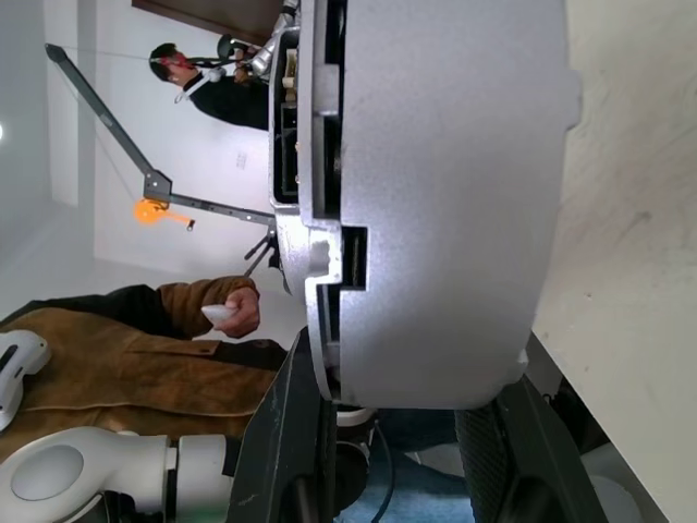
Query: what depth is the surface at x=503, y=95 at
[centimetres]
Result: The surface at x=503, y=95 sits about 5.4 cm away.
Query: Between the surface at x=503, y=95 and the surface at x=656, y=175, how far is it in centimetres?
Result: Approximately 19.8 cm.
Query: Estimate how far from the lens the surface at x=123, y=479 is. [centimetres]
Result: Roughly 27.3 cm.
Query: In terms of depth, which comes first from the camera: the surface at x=475, y=113 or the surface at x=65, y=354?
Result: That's the surface at x=475, y=113.
Query: Distance between the surface at x=65, y=354 and the surface at x=475, y=113 please
[centimetres]
Result: Just about 71.6 cm.
